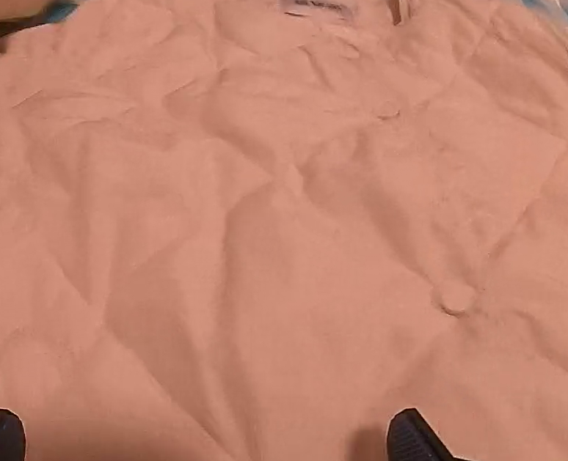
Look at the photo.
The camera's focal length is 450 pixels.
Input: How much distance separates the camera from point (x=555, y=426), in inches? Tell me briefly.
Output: The camera's distance to point (x=555, y=426) comes out to 4 in.
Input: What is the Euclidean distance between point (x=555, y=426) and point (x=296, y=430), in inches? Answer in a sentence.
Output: Taking depth into account, point (x=555, y=426) and point (x=296, y=430) are 3 in apart.
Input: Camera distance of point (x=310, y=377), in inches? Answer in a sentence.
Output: The estimated depth of point (x=310, y=377) from the camera is 5 in.
